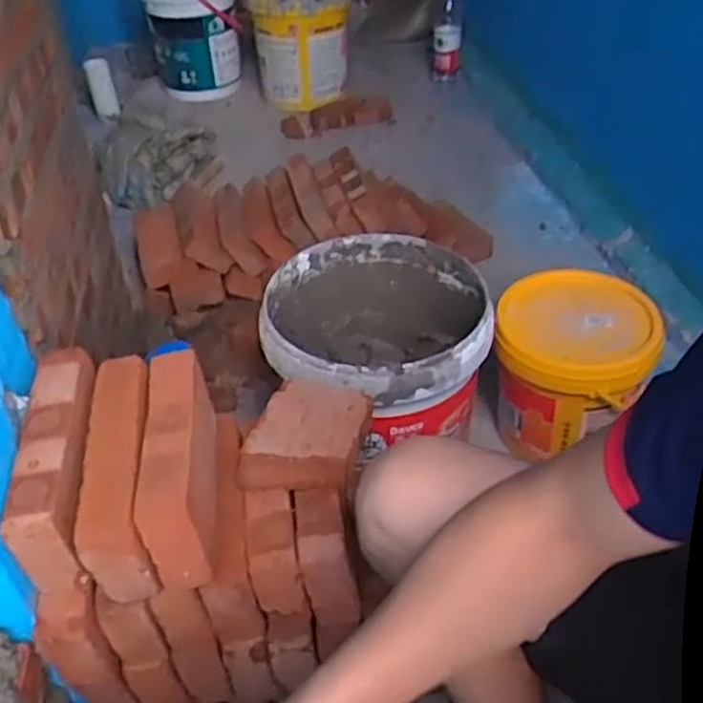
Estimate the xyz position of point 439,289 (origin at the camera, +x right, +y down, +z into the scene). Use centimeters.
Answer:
(13.8, -9.6, 116.7)

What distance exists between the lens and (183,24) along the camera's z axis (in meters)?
2.229

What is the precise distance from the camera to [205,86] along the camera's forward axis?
7.728 feet

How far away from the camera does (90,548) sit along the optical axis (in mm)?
615

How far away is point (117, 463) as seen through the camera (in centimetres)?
66.2

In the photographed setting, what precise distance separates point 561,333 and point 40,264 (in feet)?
2.330

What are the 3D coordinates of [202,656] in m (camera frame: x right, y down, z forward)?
(-0.151, 0.310, 0.757)

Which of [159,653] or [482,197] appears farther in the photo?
[482,197]

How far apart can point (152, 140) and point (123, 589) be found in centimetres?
147.5

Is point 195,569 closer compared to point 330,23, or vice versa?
point 195,569

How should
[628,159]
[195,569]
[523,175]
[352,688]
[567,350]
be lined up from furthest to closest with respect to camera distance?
1. [523,175]
2. [628,159]
3. [567,350]
4. [195,569]
5. [352,688]

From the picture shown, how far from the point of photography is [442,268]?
1.113m

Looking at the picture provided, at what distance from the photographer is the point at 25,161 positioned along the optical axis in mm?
859

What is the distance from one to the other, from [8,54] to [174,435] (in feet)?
1.597

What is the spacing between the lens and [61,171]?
1.024 meters

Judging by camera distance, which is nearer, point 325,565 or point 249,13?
point 325,565

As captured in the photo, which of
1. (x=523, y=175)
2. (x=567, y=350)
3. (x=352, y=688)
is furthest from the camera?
(x=523, y=175)

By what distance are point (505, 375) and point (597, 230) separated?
77.7 centimetres

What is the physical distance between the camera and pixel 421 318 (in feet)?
3.924

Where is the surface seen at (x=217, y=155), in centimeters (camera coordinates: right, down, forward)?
(-35.3, -51.7, 196.4)

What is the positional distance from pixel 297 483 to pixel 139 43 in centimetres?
236.6

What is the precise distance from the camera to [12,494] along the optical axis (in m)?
0.643

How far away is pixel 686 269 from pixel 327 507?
3.197ft
